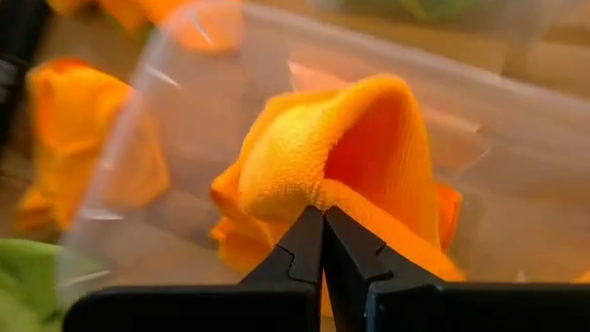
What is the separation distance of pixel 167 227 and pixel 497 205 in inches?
12.25

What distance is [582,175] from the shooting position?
0.250 metres

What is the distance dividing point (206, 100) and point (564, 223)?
34.0 centimetres

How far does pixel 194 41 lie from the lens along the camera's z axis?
0.333 meters

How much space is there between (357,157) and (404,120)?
27mm

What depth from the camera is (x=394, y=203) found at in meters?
0.150

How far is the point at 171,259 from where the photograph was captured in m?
0.325

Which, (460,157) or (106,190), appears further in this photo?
(106,190)

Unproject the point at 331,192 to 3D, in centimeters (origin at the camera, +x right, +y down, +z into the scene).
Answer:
(1.3, 0.9, 11.2)

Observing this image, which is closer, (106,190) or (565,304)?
(565,304)

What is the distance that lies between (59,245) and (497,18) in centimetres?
48.5

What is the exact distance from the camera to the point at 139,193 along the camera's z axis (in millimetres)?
327

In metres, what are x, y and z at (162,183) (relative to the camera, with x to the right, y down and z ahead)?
(-0.138, 0.018, 0.326)

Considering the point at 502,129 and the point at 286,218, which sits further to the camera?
the point at 502,129

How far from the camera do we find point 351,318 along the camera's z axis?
71mm

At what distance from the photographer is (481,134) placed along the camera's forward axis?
0.887ft

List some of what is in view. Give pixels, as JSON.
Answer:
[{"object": "orange towel", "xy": [348, 144]}]

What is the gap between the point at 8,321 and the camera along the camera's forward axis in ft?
0.992
